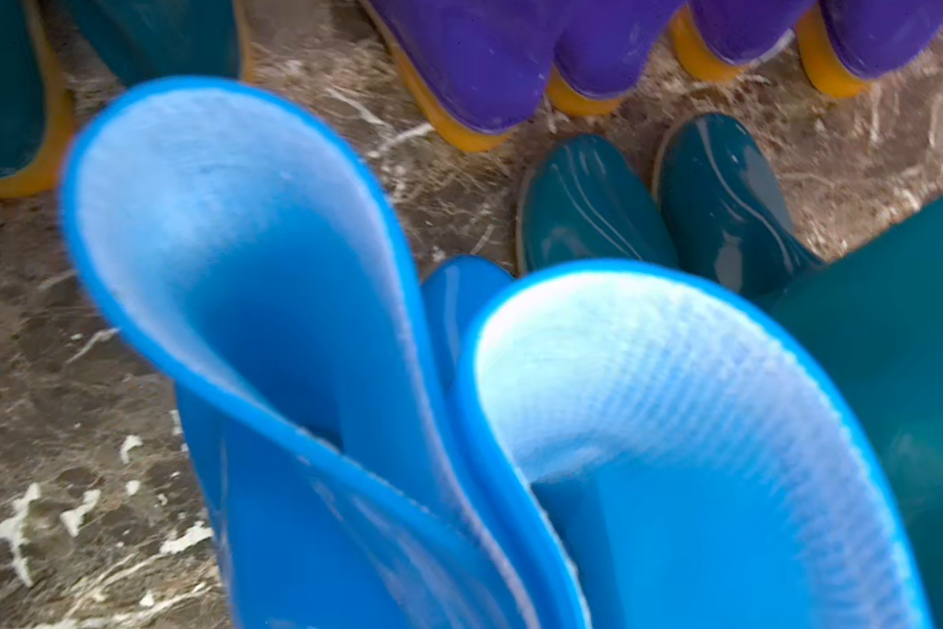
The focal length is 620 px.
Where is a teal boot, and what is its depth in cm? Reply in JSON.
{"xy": [589, 212], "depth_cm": 33.6}
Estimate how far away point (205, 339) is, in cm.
10.2
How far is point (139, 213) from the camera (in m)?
0.086
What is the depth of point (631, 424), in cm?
10.0
